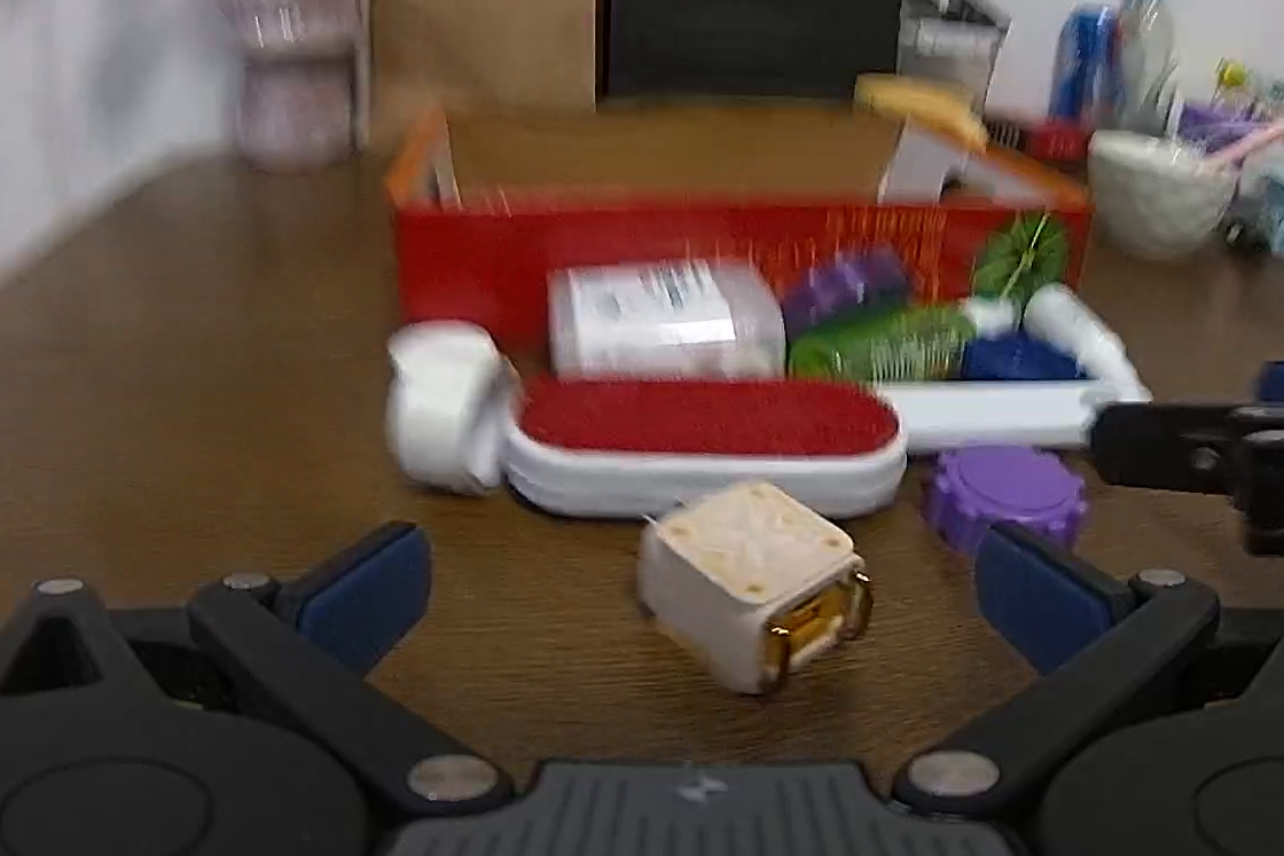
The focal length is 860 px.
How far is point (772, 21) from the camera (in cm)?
69.5
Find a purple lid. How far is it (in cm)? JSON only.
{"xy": [981, 486], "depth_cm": 26.1}
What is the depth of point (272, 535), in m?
0.24
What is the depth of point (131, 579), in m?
0.21
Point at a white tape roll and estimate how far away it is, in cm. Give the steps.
Location: (453, 383)
Opposite edges: (389, 406), (513, 408)
Apparent span = √((513 − 389)² + (408 − 406)²) = 124 px
Actual span ≈ 4.0 cm
Distance = focal length × actual span ÷ apparent span = 860 × 4.0 ÷ 124 = 27.7 cm
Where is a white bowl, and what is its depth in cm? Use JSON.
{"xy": [1159, 202], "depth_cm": 53.1}
